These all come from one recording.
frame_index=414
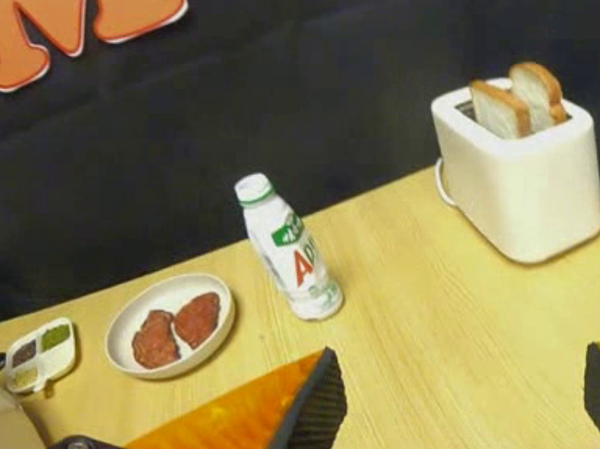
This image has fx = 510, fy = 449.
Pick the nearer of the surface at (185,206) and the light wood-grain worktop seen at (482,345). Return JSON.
{"answer": "light wood-grain worktop seen at (482,345)"}
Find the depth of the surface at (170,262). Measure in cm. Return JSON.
{"answer_cm": 88.2}
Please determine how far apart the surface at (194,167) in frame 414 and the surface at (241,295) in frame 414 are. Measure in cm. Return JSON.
{"answer_cm": 25.8}
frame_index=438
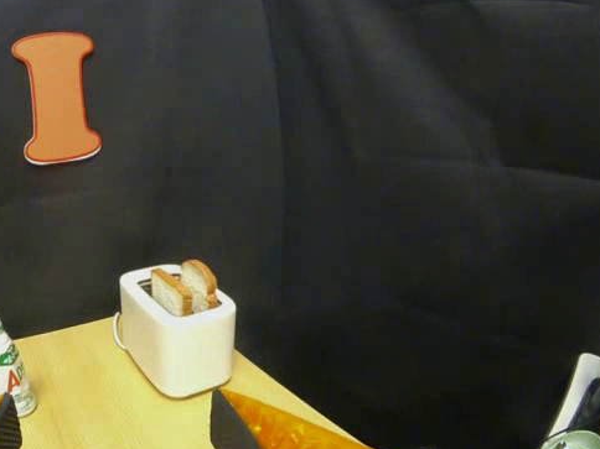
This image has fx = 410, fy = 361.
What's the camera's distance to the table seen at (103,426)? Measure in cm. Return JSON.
{"answer_cm": 42.3}
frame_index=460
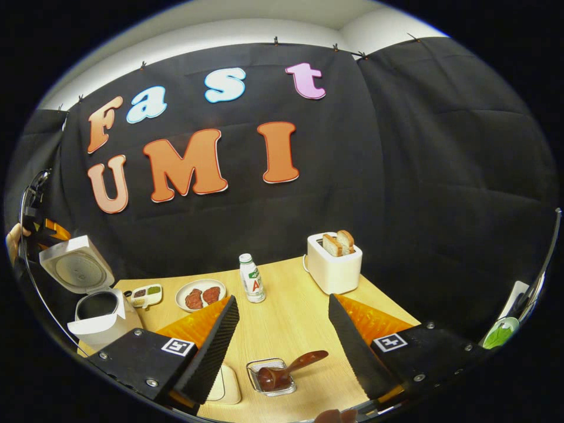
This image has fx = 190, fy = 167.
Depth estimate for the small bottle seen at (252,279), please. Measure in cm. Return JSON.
{"answer_cm": 50.0}
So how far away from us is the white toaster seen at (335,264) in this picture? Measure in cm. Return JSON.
{"answer_cm": 46.7}
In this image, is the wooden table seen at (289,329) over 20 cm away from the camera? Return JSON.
{"answer": true}
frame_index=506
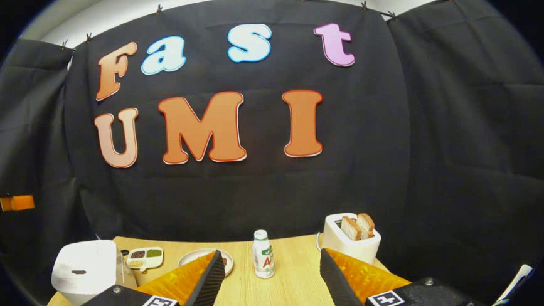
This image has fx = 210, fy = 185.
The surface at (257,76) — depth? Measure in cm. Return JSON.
{"answer_cm": 75.4}
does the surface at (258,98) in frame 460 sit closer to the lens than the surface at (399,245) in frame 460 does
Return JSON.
{"answer": true}
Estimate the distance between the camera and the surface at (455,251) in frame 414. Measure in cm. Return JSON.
{"answer_cm": 54.4}
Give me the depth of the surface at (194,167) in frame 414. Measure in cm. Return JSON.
{"answer_cm": 78.6}
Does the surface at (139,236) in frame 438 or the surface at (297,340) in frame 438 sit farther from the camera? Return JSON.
{"answer": "surface at (297,340) in frame 438"}
